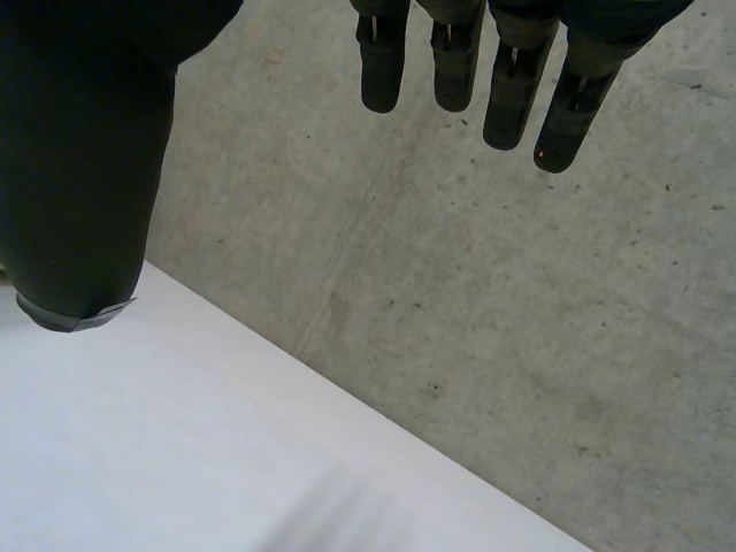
Prompt: How much distance separates the camera from pixel 565,345?
Response: Looks like 58.6 centimetres.

Prompt: So how much further back is pixel 675,299 than pixel 17,321, then?
Response: Depth difference is 8.1 centimetres.

Prompt: From where the camera is, is pixel 585,374 the more distant one compared to pixel 58,413?
Response: yes

Prompt: Estimate the camera's range to pixel 251,435.
Response: I'd estimate 46.5 centimetres.

